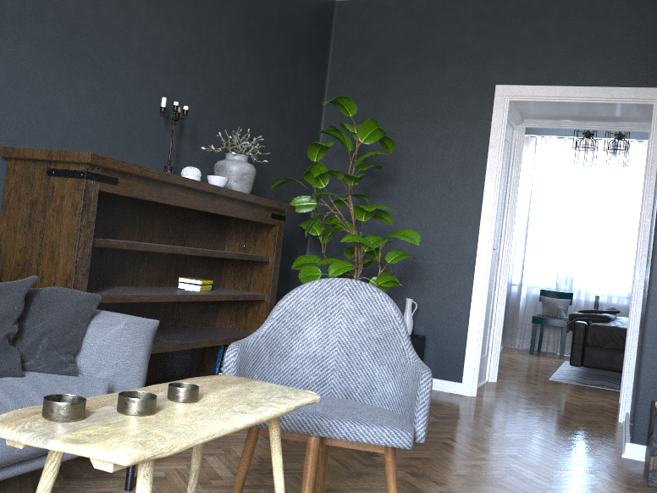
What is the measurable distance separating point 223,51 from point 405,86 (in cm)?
175

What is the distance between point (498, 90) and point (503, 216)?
3.91 ft

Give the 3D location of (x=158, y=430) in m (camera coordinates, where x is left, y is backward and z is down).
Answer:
(0.29, -1.28, 0.31)

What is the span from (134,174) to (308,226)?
1786 mm

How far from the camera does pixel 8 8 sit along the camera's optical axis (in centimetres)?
300

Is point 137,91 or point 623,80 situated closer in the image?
point 137,91

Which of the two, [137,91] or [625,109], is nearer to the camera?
[137,91]

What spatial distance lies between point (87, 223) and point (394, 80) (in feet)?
11.4

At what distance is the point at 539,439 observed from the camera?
423 cm

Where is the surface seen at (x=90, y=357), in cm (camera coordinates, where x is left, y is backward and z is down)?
(78, -246, 36)

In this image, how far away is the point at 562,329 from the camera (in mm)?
9036

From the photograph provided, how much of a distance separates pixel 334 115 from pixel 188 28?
79.1 inches

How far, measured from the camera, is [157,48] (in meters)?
3.94

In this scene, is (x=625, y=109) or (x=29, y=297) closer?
(x=29, y=297)

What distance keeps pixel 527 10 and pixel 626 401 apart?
112 inches

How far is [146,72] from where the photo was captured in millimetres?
3869

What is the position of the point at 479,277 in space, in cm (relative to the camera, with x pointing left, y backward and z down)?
(-110, -547, 23)

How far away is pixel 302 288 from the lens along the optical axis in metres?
2.58

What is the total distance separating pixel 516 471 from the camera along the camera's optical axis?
3.45 m

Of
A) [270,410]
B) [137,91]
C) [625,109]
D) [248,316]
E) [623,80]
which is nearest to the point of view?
[270,410]

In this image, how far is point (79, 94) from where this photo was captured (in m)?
3.43

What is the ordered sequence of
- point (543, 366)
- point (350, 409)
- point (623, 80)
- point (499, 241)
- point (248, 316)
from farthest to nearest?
point (543, 366)
point (499, 241)
point (623, 80)
point (248, 316)
point (350, 409)

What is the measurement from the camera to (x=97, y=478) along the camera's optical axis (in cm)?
267
